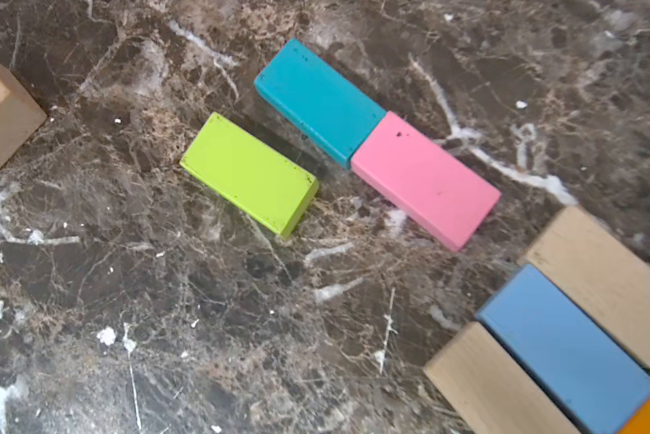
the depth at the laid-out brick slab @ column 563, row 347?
Depth: 183 millimeters.
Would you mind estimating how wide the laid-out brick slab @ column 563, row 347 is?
Approximately 31 millimeters.
